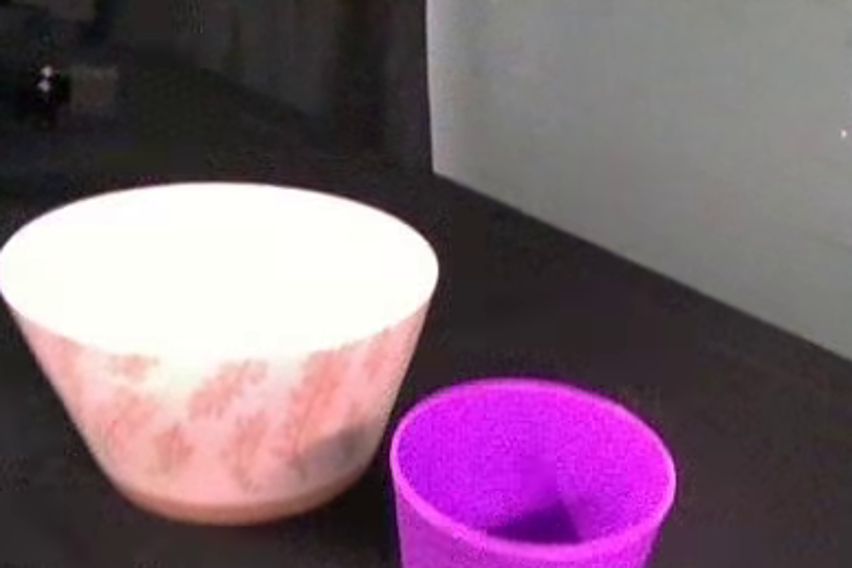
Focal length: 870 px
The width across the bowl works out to 0.107 meters.
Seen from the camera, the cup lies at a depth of 0.173 meters.
